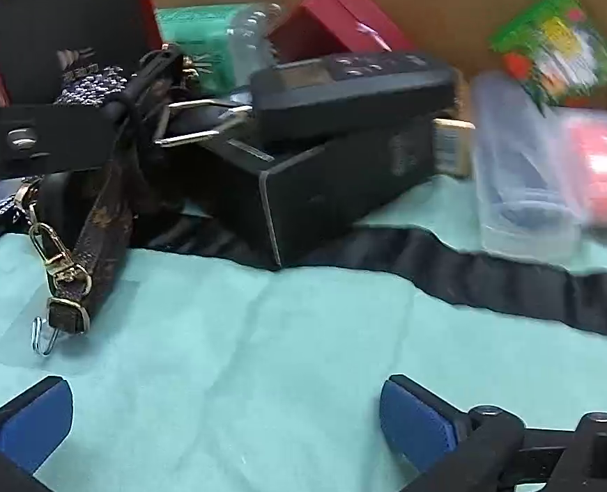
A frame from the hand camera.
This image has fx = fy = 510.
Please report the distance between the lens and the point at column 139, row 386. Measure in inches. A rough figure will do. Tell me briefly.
Roughly 7 inches.

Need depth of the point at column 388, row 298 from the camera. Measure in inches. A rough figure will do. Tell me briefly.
8 inches.

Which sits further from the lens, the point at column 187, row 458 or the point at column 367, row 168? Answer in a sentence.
The point at column 367, row 168 is the more distant one.

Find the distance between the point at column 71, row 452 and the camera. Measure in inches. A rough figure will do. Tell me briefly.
Estimated at 6 inches.

